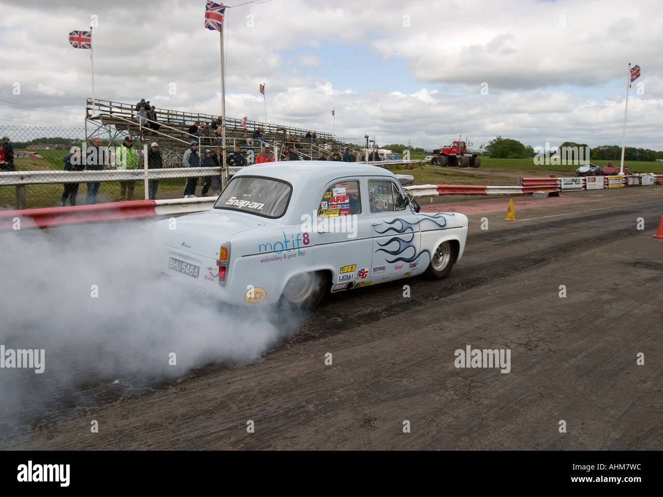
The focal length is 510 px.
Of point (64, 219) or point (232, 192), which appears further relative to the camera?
point (64, 219)

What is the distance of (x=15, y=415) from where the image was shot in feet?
11.3

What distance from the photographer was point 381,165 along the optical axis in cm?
2656

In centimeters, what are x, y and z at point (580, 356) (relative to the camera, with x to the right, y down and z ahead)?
(242, 105, 493)

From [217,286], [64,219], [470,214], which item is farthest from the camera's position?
[470,214]

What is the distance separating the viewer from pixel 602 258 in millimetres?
9767

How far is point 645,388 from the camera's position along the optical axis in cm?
431

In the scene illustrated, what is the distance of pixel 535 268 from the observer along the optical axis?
28.5ft

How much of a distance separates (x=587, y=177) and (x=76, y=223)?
90.9 feet

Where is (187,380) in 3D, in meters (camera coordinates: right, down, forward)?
(-1.16, 1.06, 4.07)

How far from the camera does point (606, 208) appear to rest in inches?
775

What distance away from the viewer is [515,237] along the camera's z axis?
11880 mm

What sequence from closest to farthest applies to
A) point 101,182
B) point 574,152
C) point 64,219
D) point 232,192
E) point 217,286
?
point 217,286 → point 232,192 → point 64,219 → point 101,182 → point 574,152

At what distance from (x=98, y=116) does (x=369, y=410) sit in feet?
71.2

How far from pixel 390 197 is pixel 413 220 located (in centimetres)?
44

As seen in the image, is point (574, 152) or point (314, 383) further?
point (574, 152)

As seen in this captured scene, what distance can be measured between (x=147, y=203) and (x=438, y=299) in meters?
6.05

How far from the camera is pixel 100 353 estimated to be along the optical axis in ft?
14.6

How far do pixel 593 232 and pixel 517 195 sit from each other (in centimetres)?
1042

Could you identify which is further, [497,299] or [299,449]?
[497,299]

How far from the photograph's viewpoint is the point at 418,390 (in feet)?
13.5

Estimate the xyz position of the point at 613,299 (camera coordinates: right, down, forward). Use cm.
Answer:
(385, 70, 693)

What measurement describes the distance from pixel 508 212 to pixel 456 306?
982 centimetres
